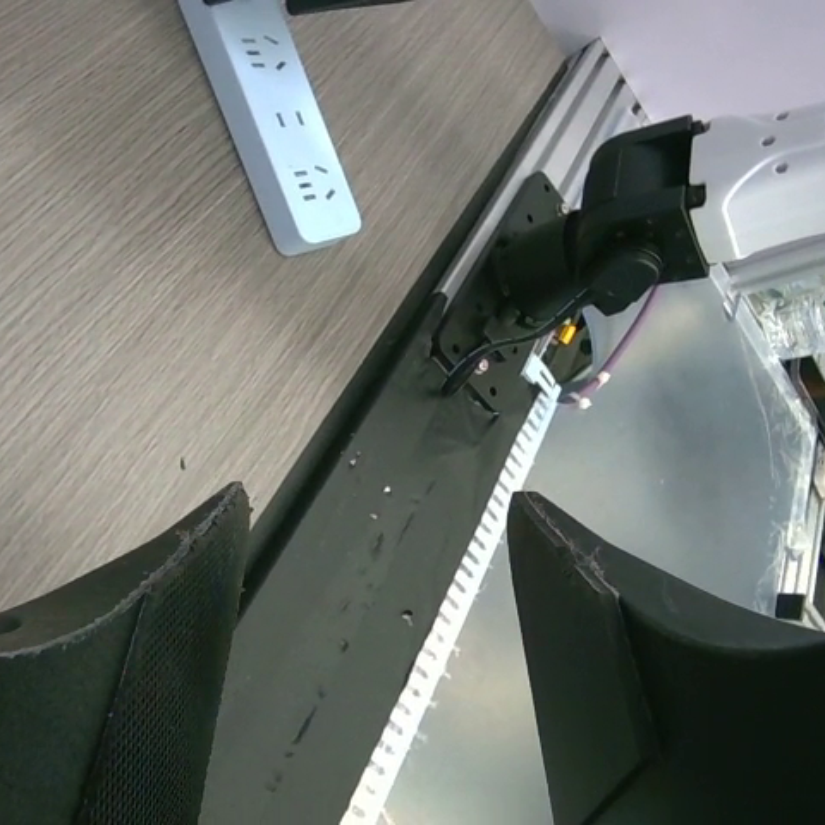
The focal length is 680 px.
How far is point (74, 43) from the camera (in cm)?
30.8
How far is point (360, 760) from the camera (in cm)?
34.5
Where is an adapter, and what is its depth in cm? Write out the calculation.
Position in the image: (250, 59)
Opposite edges: (230, 132), (315, 98)
Size in pixels = √((315 − 230)² + (132 − 98)²) = 92 px
True size ≈ 4.9 cm
Depth = focal length × true size ÷ size in pixels = 680 × 4.9 ÷ 92 = 36.2 cm
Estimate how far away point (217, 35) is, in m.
0.33
